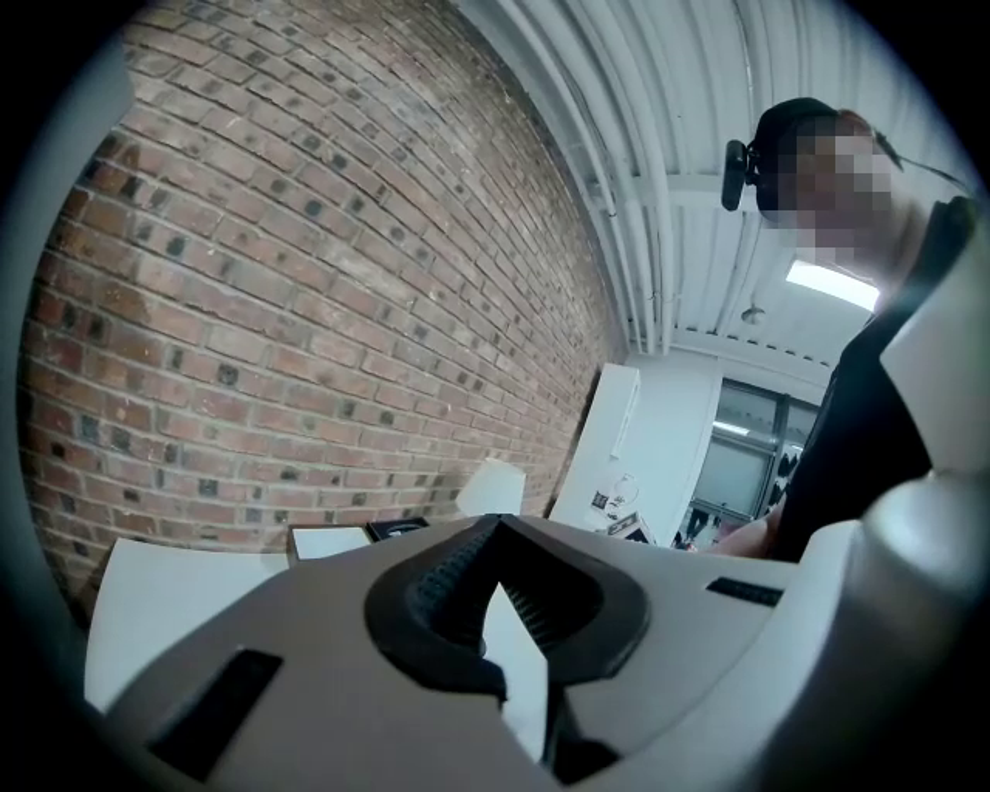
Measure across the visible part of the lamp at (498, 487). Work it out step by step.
True span ≈ 19.0 cm
Endpoints: (464, 487), (523, 487)
Span in pixels = 523 - 464 = 59 px
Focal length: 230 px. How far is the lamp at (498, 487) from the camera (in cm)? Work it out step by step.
Distance = focal length × true span / span in pixels = 230 × 19.0 / 59 = 74.1 cm
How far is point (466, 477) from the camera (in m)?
0.875
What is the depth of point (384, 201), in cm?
41.0
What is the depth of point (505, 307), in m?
0.813
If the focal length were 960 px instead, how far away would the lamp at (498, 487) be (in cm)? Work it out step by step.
Distance = focal length × true span / span in pixels = 960 × 19.0 / 59 = 309.2 cm
